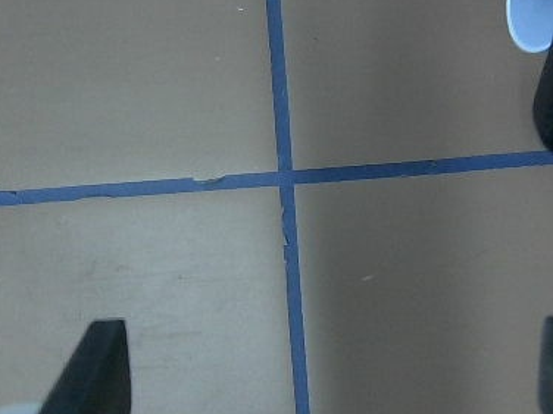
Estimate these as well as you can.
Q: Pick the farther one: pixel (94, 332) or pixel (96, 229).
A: Pixel (96, 229) sits farther back.
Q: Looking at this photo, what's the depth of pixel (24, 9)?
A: Close to 45.8 cm.
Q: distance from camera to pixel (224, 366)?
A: Around 49.3 cm.
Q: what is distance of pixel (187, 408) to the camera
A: Close to 49.9 cm.
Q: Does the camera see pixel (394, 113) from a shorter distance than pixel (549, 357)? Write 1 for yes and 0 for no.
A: 0
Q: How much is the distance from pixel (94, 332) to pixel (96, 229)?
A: Estimated: 35.3 cm.
